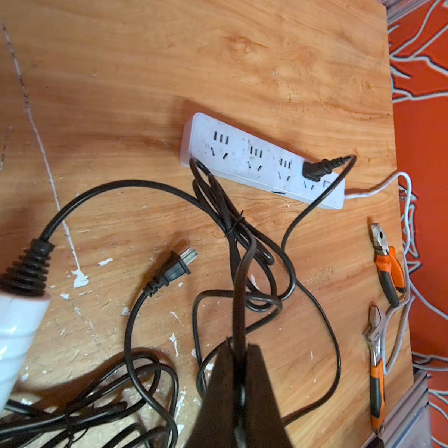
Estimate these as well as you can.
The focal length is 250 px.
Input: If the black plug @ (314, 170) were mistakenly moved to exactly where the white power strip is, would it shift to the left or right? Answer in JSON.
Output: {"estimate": "left"}
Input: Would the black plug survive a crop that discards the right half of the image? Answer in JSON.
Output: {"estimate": "no"}
